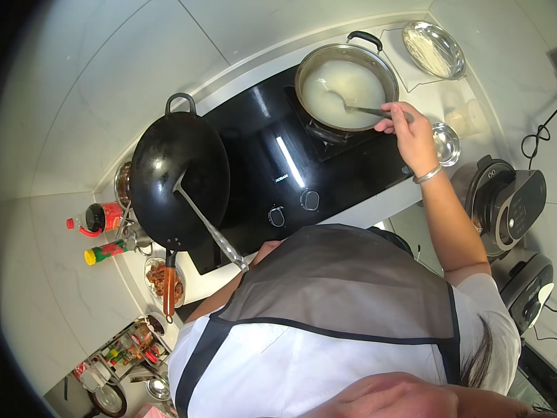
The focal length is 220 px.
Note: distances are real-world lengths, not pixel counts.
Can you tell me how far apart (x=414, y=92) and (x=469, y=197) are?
35.1 cm

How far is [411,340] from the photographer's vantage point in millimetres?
156

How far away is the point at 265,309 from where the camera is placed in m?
0.22

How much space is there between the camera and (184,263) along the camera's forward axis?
660mm

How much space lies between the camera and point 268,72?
547 millimetres

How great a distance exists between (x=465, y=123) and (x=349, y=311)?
0.67 m

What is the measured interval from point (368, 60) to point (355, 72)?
4.8cm

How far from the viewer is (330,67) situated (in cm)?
41.7

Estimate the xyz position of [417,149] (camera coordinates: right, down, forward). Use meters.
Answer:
(0.200, -0.088, 0.257)

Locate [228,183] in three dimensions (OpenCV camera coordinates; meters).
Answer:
(-0.104, -0.052, 0.433)

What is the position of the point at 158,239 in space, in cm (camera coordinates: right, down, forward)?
(-31.5, 7.8, 49.4)

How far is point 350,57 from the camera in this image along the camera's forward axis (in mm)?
392

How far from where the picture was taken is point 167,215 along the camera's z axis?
488 mm

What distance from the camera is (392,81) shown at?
0.35m

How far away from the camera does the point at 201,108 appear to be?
601 millimetres

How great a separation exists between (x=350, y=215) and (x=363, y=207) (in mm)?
45

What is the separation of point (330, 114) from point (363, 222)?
28.2 cm

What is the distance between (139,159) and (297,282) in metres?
0.54
